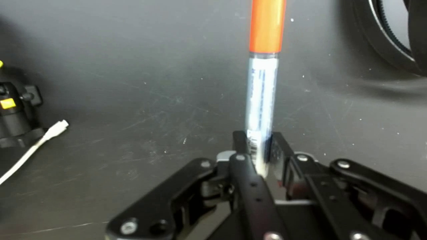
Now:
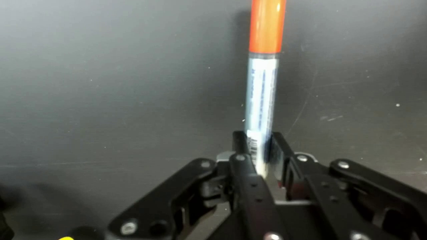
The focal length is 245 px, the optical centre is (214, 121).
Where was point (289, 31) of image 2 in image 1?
out of view
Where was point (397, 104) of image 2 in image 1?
[292, 20]
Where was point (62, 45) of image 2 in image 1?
out of view
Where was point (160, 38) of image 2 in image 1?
out of view
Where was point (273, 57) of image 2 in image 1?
moved
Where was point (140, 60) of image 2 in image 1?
out of view
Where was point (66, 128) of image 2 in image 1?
out of view
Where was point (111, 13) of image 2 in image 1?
out of view
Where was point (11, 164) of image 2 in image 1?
out of view
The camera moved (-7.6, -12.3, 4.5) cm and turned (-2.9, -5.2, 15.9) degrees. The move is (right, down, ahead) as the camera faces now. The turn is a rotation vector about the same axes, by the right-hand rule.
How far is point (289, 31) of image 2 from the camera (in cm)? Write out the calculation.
Same point in image 1: out of view, so can't triangulate
Depth ~ 17.2 cm
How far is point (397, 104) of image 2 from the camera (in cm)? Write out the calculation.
Same point in image 1: (292, 20)
Lens distortion: small
Without the rotation = (292, 20) rotated by (2.9, 5.2, -15.9) degrees = (285, -20)
Shift in y = -20 - 104 = -124 px
Pixels from centre = -20 - 121 = -141 px
Depth = (focal length * move down - pixels from centre * move ahead) / shift = (245 * (-12.3) - (-141) * 4.5) / (-124) = (-3013.5 - (-634.5)) / (-124) = -2379 / (-124) = 19.2 cm
